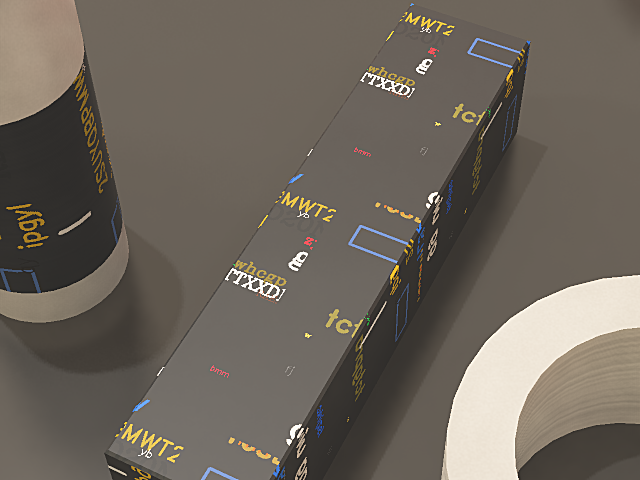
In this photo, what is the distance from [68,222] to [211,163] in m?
0.078

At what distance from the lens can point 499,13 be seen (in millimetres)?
464

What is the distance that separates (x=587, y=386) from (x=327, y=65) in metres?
0.164

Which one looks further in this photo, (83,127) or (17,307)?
(17,307)

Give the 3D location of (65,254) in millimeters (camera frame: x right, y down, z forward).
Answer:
(-72, 4, 363)

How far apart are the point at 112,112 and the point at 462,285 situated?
0.137 metres

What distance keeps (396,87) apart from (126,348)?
0.112 meters

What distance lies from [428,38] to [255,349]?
0.125m

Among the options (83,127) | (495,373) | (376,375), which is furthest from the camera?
(376,375)

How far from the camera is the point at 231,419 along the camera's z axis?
1.026 feet

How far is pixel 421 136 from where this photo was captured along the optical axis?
0.370 metres

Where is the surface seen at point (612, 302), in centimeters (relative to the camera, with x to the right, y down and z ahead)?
(7.5, 1.6, 32.6)

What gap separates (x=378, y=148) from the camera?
0.367m

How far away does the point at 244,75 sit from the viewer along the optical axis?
1.466ft

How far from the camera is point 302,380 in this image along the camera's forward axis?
0.319m

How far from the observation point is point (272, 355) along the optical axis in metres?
0.324

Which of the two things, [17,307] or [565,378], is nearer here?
[565,378]

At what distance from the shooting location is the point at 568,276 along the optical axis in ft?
1.281

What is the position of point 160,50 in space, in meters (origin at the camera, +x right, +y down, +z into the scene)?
(-0.057, -0.068, 0.456)

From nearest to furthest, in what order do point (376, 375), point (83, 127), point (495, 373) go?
point (495, 373) < point (83, 127) < point (376, 375)

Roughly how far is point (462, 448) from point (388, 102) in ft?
0.393

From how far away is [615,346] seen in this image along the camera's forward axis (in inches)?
12.85
